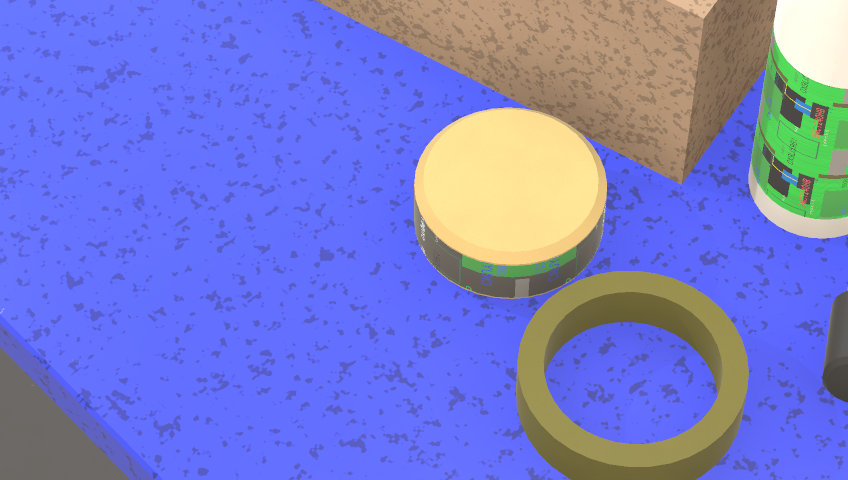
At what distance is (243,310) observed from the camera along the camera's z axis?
1.26 meters

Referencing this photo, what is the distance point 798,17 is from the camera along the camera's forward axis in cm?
117.9

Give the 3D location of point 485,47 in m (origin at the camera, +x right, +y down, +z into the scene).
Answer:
(0.028, -0.088, 1.305)

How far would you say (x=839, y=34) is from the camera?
46.05 inches

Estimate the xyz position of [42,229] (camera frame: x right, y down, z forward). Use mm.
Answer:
(-171, -5, 1282)

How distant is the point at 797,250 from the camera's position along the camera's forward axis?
1.28 m

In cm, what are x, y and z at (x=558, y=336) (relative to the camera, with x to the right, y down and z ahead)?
(5.8, 4.2, 123.5)

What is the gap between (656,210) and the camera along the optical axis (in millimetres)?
1289

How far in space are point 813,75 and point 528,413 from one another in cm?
18.5

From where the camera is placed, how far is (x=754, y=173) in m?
1.28

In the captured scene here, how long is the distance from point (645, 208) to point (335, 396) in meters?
0.17

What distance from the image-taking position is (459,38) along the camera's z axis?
1311 millimetres

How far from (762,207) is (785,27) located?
0.12 m

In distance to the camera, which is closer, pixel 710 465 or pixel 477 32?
pixel 710 465

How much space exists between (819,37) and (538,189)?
150 mm

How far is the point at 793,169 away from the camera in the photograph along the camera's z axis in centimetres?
124.6

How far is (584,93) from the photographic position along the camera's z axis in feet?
4.22

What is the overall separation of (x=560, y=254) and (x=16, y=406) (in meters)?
0.89

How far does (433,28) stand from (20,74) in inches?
7.63

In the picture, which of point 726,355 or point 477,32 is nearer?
point 726,355
